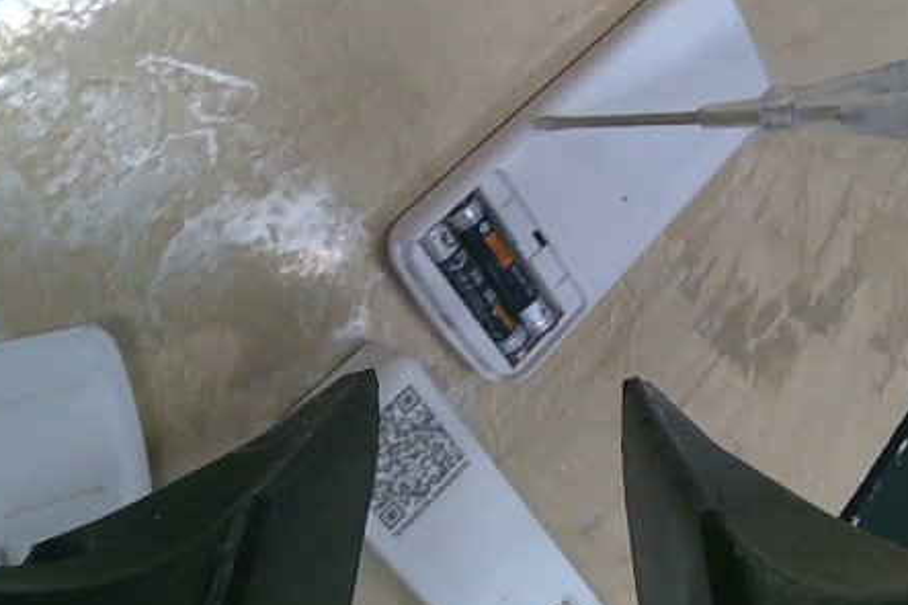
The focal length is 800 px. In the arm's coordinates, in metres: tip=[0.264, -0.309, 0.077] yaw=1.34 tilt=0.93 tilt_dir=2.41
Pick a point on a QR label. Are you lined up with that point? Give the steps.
QR label: at (421, 462)
Going straight down, the gripper lands at: (387, 353)
Gap right in the image ≈ 0.006 m
Gap up in the image ≈ -0.026 m
Image right, in the arm's axes = (cos(yaw), sin(yaw)) = (cos(1.34), sin(1.34)) = (0.229, 0.973)
Image up, in the arm's axes = (-sin(yaw), cos(yaw)) = (-0.973, 0.229)
Move = gap right × image right + gap up × image up = 0.006 × (0.229, 0.973) + (-0.026) × (-0.973, 0.229) = (0.027, 0.000) m
Goal = tip + move = (0.264, -0.309) + (0.027, 0.000) = (0.291, -0.309) m
Length of the move = √(0.027² + 0.000²) = 0.027 m
Lined up (within 0.02 m)? 0.027 ≥ 0.02, so no
